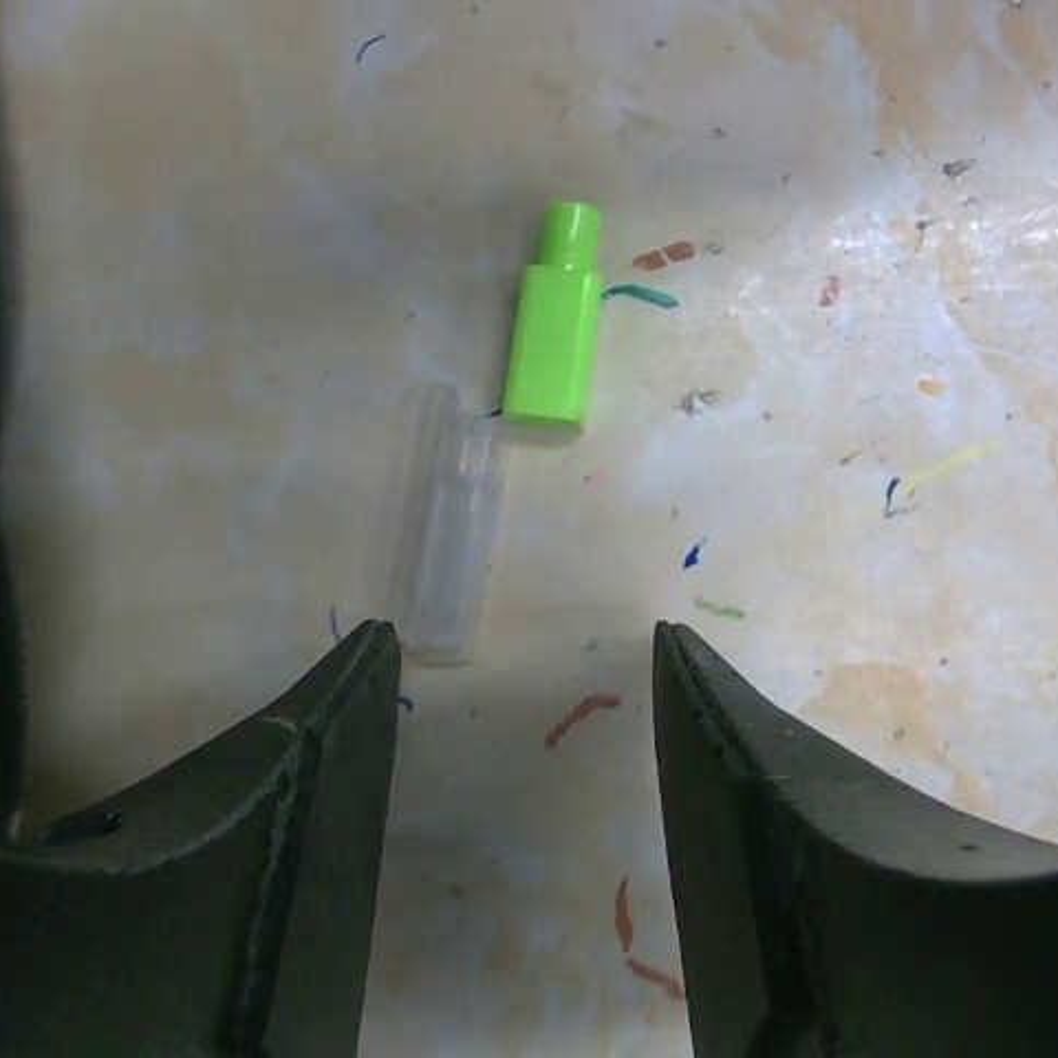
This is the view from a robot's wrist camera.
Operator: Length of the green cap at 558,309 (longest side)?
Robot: It's 3.5 centimeters long.
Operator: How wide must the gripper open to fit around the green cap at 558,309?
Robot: My estimate is 1.2 centimeters.
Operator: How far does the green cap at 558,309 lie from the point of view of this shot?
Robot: Roughly 14.9 centimeters.
